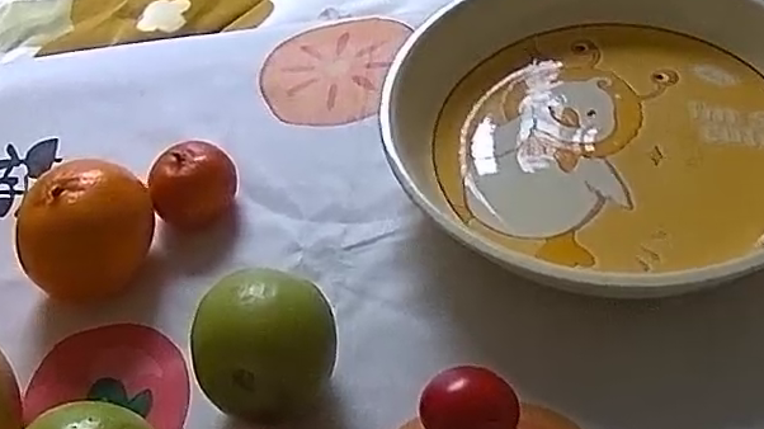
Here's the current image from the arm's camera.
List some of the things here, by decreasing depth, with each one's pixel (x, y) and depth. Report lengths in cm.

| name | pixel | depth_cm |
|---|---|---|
| orange fruit | [331, 74] | 45.5 |
| red cherry tomato | [192, 184] | 38.5 |
| orange fruit | [85, 227] | 35.2 |
| green fruit | [264, 342] | 31.4 |

